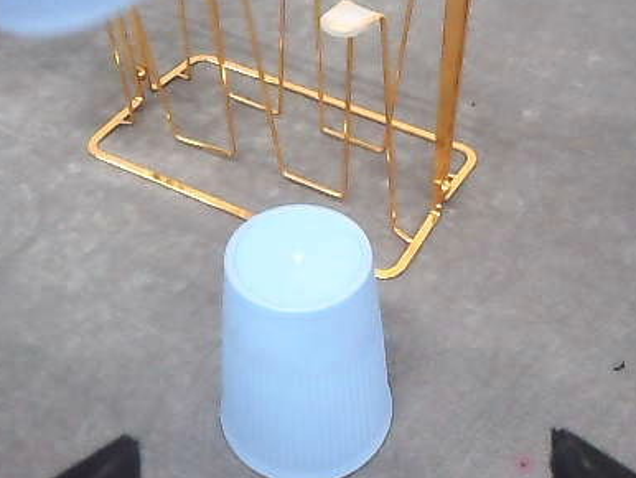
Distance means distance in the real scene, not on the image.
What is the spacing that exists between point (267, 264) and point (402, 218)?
0.600 ft

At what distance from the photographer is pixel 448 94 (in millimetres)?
383

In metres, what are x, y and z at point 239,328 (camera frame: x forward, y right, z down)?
(0.282, -0.030, 0.034)

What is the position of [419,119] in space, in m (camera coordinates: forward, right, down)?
(0.511, 0.069, -0.081)

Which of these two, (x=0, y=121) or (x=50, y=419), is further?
(x=0, y=121)

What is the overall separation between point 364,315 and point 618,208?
23.2 centimetres

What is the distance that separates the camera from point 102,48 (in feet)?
1.889

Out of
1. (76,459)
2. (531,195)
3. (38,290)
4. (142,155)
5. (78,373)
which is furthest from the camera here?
(142,155)

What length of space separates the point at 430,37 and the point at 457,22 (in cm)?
23.1

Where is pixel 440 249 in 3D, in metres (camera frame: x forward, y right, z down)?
(0.426, 0.071, 0.006)

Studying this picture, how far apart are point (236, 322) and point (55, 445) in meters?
0.128

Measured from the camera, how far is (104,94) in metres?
0.535

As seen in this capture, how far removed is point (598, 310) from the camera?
1.291 feet

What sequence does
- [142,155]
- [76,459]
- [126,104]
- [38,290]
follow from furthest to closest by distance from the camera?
1. [126,104]
2. [142,155]
3. [38,290]
4. [76,459]

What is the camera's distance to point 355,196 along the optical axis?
1.507ft

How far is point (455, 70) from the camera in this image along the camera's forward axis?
373 millimetres

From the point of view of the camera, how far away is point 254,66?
558 mm

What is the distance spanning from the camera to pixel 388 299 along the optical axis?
0.402m

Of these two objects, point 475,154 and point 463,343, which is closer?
point 463,343

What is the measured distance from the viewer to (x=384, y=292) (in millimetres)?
406

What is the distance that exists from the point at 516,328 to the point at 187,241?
19.2cm

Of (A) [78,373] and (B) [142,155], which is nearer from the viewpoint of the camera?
(A) [78,373]
